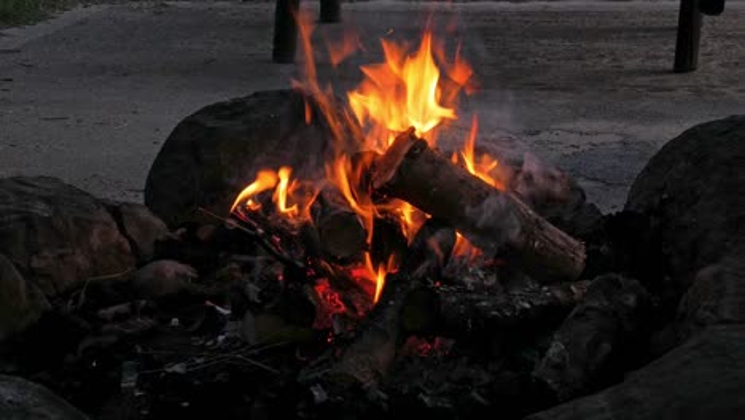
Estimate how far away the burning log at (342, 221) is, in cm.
327.1
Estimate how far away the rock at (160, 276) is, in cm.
361.7
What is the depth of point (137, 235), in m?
3.91
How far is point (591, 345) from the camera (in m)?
2.85
